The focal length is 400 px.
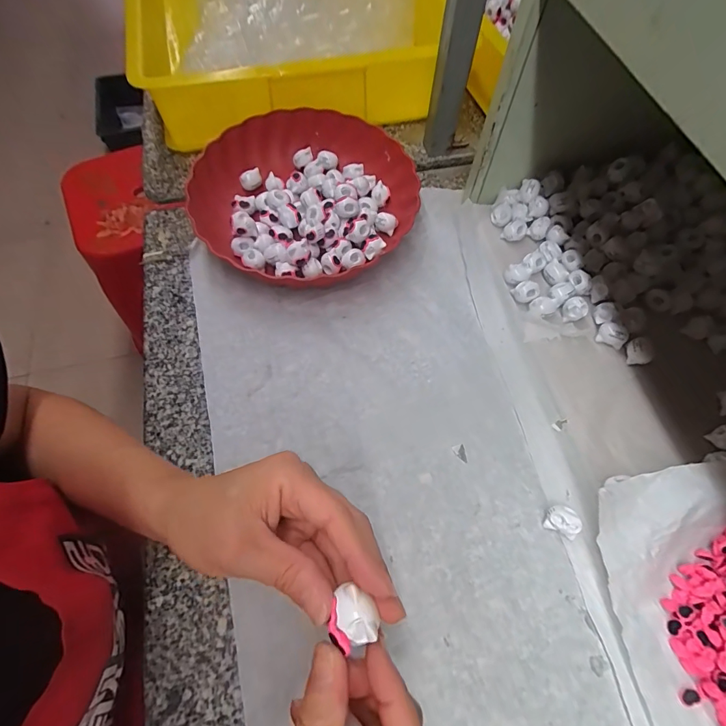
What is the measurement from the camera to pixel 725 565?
0.977ft

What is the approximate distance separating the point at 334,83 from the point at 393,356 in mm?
336

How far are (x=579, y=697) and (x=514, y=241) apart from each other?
408mm

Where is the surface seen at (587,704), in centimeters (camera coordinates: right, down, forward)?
(15.9, 24.2, 28.4)

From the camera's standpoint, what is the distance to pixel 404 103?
1.754 ft

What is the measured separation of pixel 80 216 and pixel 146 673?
0.903 m

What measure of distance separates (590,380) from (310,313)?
11.06 inches

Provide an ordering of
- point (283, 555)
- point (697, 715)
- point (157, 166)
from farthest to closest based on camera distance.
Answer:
point (157, 166)
point (697, 715)
point (283, 555)

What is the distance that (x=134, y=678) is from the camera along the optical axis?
11.49 inches

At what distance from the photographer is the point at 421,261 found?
0.453 m

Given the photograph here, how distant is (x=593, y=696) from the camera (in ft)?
0.936

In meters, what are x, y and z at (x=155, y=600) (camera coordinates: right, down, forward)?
(-0.159, 0.182, 0.306)

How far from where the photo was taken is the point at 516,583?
12.41 inches

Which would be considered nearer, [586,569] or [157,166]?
[586,569]

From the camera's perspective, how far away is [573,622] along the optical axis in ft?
1.000

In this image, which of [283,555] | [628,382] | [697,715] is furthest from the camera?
[628,382]

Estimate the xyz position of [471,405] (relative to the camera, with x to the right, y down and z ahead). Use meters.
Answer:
(0.103, 0.041, 0.380)

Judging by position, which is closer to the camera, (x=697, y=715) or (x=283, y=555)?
(x=283, y=555)

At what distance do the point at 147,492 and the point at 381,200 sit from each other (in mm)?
395

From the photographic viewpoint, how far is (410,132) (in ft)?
1.836

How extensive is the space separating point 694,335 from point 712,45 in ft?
0.960

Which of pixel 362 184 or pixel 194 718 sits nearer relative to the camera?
pixel 194 718

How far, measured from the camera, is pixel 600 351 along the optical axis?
0.388m
